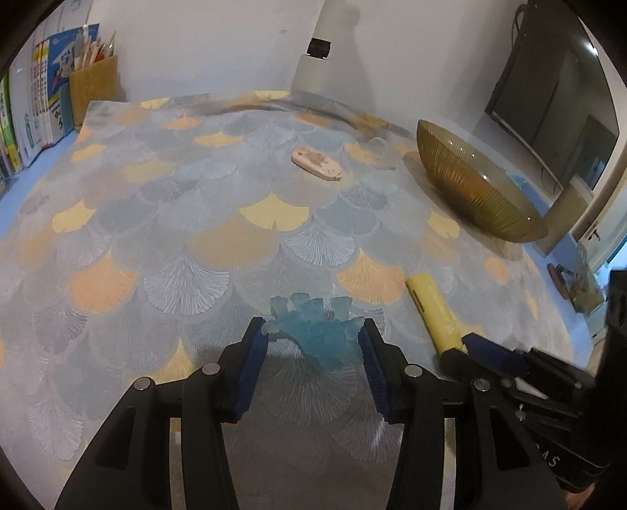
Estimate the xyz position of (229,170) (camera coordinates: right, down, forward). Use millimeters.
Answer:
(-78, -87, 209)

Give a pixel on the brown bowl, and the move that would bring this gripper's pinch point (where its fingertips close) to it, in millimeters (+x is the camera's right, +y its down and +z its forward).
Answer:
[470, 188], offset (177, -115, 84)

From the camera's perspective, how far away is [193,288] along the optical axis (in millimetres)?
129

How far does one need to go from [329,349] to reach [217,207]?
13.3 centimetres

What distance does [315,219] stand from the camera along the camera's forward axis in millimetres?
194

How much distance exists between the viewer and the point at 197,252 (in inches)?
5.70

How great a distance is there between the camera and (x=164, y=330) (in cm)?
10.9

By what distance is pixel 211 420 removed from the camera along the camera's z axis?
5.2 centimetres

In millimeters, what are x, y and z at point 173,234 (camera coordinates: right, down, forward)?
(-96, -19, 148)

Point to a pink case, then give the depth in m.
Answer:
(316, 164), 0.237 m

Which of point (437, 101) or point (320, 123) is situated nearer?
point (320, 123)

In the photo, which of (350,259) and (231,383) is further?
(350,259)

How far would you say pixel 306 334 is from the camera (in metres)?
0.111

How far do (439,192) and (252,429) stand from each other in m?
0.345

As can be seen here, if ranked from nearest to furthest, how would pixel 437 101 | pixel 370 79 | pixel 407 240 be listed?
pixel 407 240, pixel 370 79, pixel 437 101

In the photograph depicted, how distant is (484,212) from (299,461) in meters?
0.289

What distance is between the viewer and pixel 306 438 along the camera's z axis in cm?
9.4

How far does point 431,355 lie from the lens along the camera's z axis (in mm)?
140

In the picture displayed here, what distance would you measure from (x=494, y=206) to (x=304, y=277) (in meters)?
0.222

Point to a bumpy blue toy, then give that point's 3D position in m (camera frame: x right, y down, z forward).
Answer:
[314, 330], at (0.002, 0.032, 0.112)
